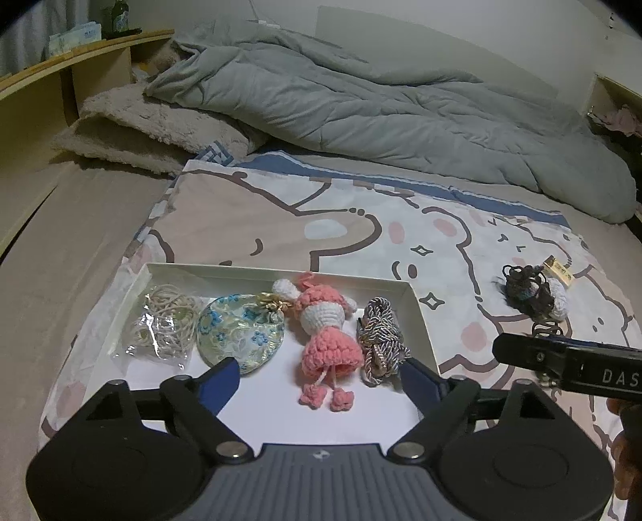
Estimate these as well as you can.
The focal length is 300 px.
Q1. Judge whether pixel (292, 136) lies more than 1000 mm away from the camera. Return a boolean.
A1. False

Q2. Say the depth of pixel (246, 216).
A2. 443 mm.

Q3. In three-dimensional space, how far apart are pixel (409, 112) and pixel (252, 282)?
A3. 678 mm.

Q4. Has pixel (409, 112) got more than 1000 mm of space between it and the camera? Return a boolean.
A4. False

